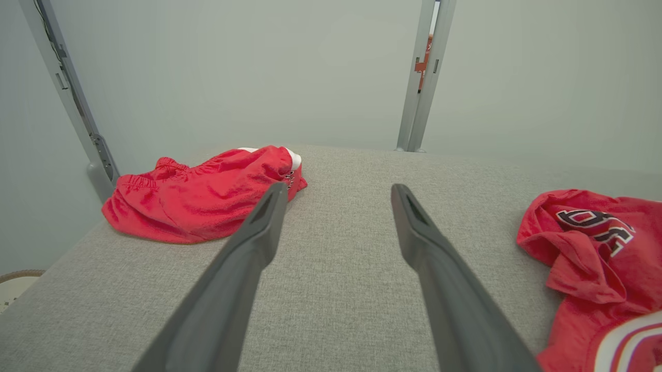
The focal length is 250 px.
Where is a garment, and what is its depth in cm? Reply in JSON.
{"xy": [173, 204], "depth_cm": 25.9}
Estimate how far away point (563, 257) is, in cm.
21.0
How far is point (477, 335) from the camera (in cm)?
5.4
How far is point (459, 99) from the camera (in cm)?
70.9
